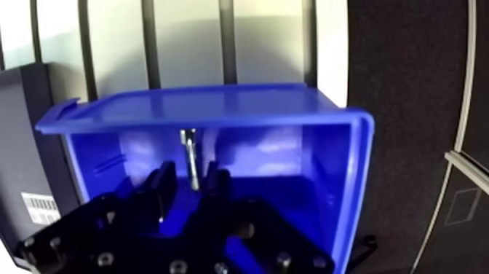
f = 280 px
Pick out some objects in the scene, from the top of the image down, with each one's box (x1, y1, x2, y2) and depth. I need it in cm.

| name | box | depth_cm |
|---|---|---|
| dark gray box | [0, 63, 80, 267] | 19.4 |
| blue plastic bin | [36, 84, 374, 273] | 18.5 |

